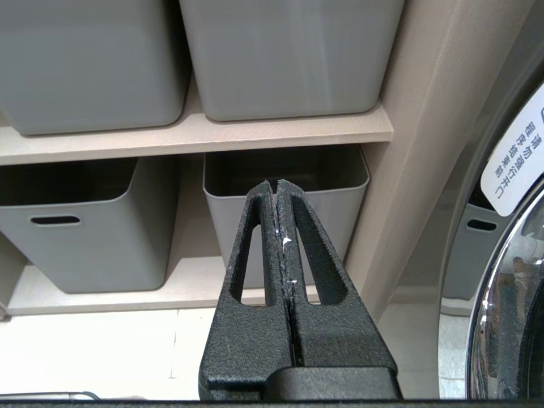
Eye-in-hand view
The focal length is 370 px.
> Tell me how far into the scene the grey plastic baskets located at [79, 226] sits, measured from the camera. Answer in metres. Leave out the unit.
0.572
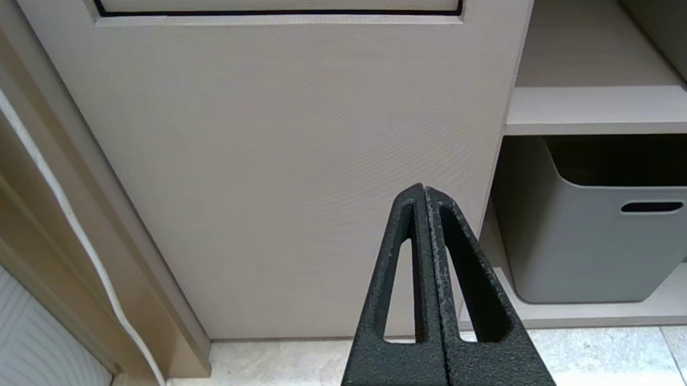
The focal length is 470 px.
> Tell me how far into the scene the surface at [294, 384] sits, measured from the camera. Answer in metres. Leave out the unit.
0.778
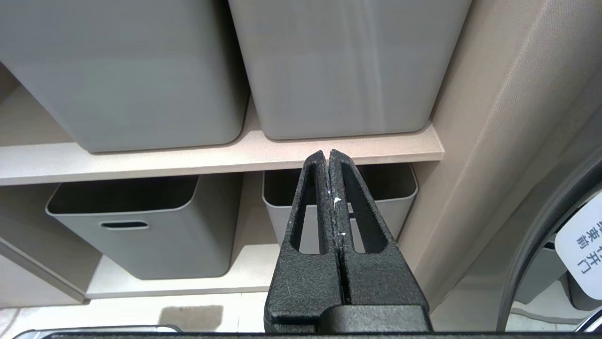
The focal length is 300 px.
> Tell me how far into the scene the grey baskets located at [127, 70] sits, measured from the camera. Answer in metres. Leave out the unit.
0.320
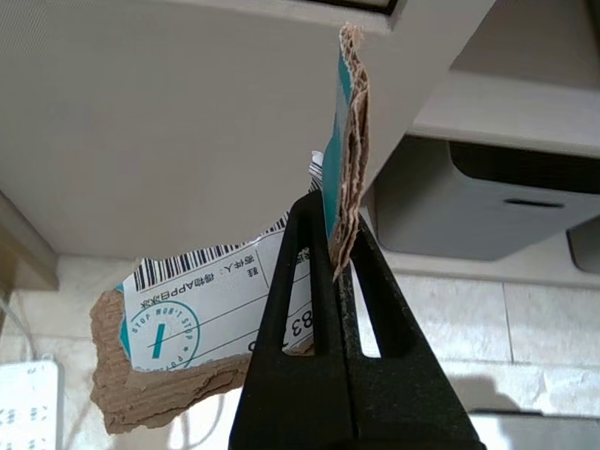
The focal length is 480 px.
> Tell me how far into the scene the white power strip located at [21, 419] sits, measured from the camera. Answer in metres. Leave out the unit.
0.668
